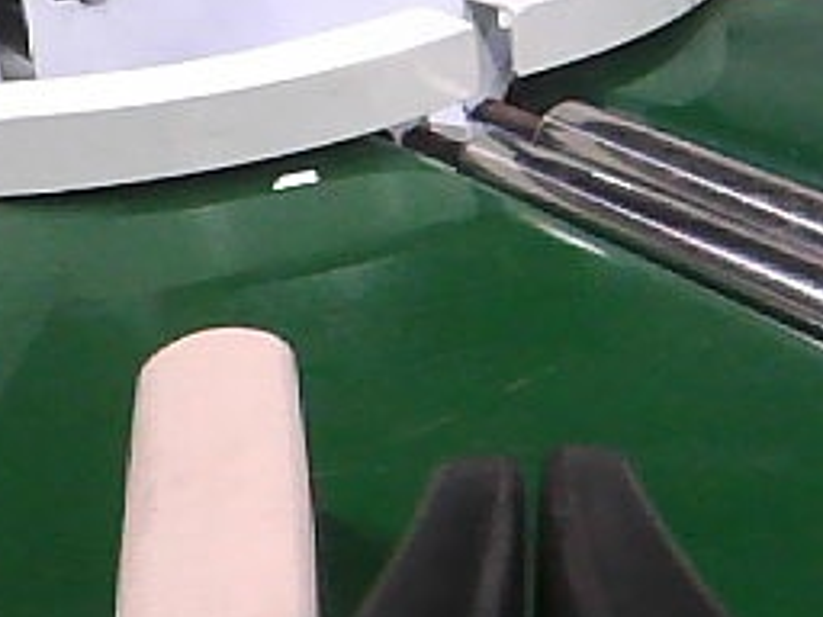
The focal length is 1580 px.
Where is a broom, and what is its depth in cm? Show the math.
Position in the image: (213, 544)
Opposite edges: (117, 596), (316, 596)
Span in the image = 316 − 117 = 199 px
Physical span ≈ 4.0 cm
Distance from the camera = focal length × physical span ÷ span in the image = 1580 × 4.0 ÷ 199 = 31.8 cm
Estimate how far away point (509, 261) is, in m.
0.549
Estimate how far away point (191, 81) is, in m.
0.614
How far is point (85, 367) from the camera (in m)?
0.490
